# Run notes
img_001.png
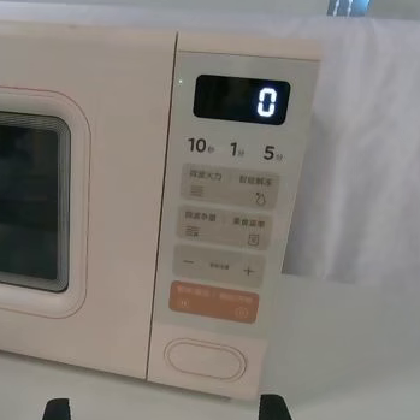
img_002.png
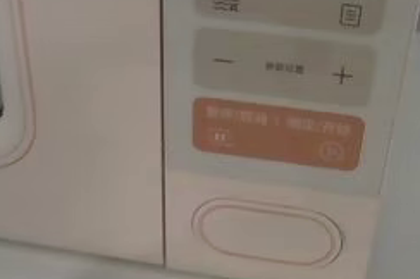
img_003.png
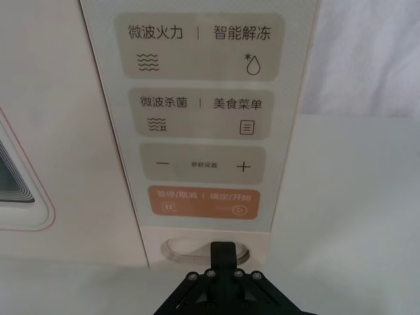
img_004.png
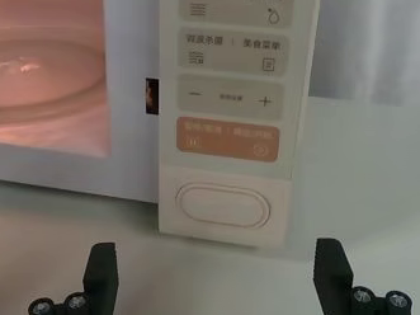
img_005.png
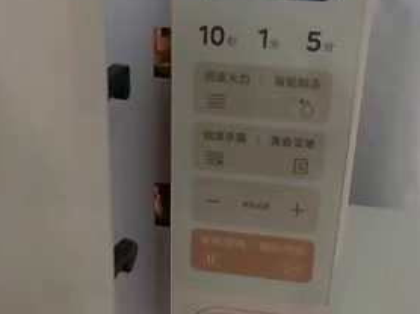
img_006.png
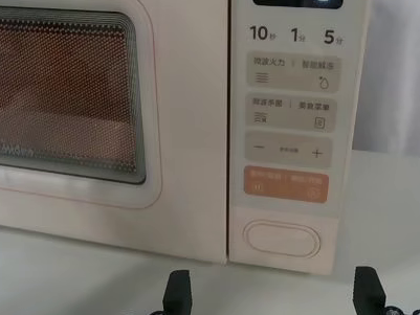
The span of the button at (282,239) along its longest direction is 57 mm.
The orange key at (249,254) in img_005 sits 285 mm from the camera.
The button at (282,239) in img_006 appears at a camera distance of 304 mm.
